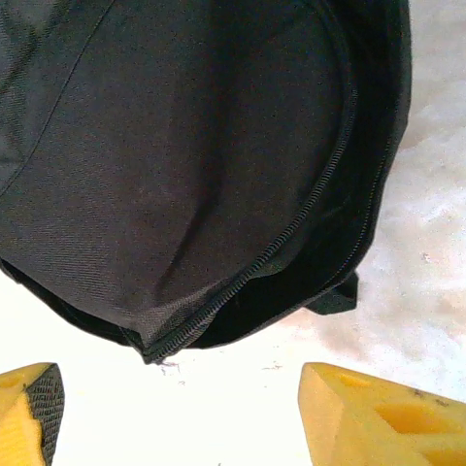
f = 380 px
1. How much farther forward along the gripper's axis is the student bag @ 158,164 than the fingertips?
About 0.114 m.
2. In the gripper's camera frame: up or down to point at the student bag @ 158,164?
Up.
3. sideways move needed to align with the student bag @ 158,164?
0.009 m to the left.
